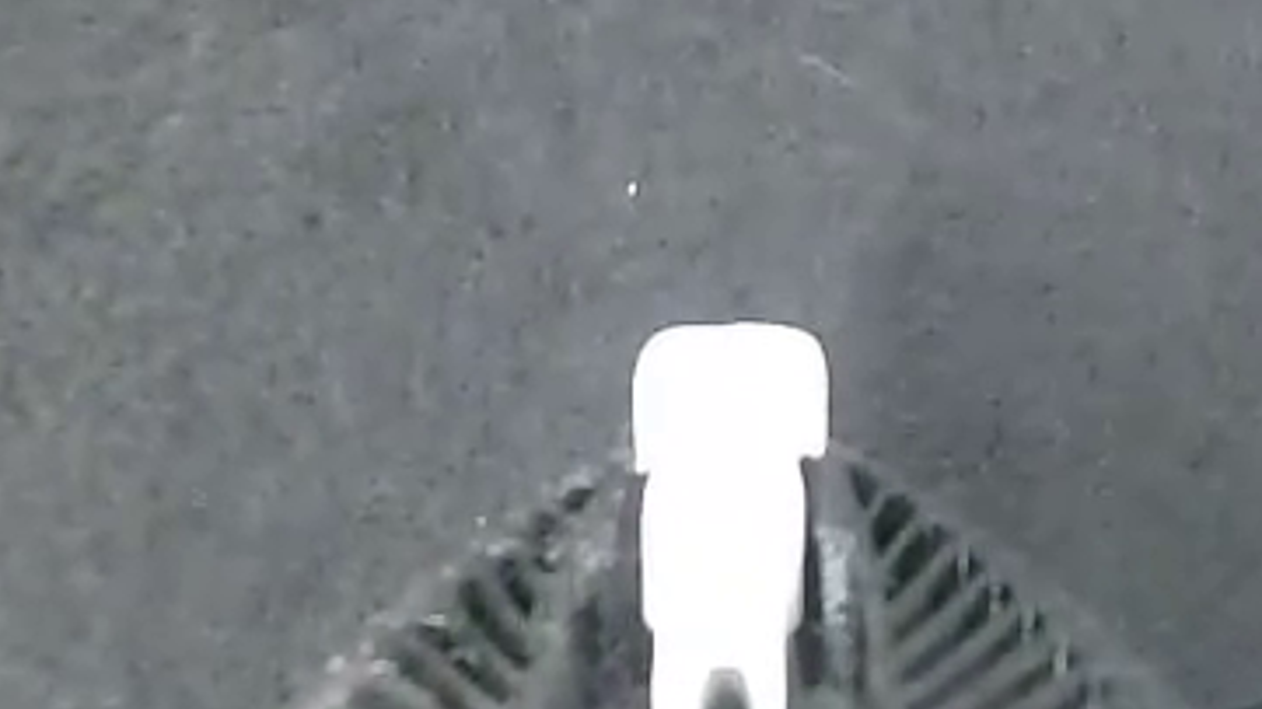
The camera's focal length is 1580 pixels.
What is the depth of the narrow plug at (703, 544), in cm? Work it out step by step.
Actual size ≈ 1.3 cm
Opposite edges: (641, 544), (805, 544)
Size in pixels = 805 - 641 = 164 px
Distance from the camera = focal length × actual size / size in pixels = 1580 × 1.3 / 164 = 12.5 cm
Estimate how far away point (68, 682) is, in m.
0.157
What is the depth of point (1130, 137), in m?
0.171
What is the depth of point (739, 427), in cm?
12.6
